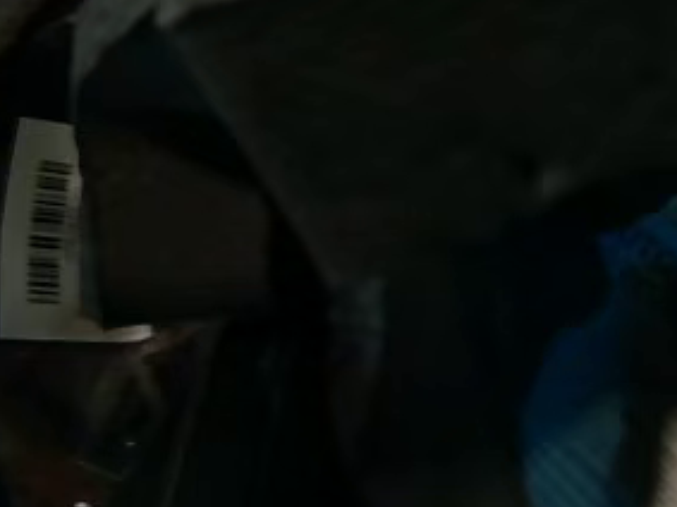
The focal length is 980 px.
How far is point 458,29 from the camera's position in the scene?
61 millimetres

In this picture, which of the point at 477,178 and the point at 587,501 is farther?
the point at 587,501

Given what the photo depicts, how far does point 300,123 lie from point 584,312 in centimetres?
5.0

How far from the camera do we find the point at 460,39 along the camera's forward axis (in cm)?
6.1

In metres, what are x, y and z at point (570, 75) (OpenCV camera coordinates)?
(0.015, -0.012, 0.063)

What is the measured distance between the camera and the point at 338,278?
7.8 cm

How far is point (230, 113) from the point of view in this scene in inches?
2.58

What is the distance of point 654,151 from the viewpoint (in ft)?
0.22

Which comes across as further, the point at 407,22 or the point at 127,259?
the point at 127,259

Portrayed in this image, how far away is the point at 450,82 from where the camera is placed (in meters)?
0.06

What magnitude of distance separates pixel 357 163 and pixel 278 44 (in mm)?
11

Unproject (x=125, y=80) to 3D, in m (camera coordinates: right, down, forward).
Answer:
(-0.016, -0.013, 0.074)

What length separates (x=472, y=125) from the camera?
6.5 centimetres

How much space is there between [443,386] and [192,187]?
1.09 inches

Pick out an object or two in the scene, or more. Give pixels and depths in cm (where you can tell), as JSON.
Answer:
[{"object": "dark grey packet", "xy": [580, 8], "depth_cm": 6.1}, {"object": "barcode label", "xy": [46, 228]}]

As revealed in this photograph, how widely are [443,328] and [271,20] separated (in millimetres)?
34

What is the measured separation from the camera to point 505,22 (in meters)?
0.06
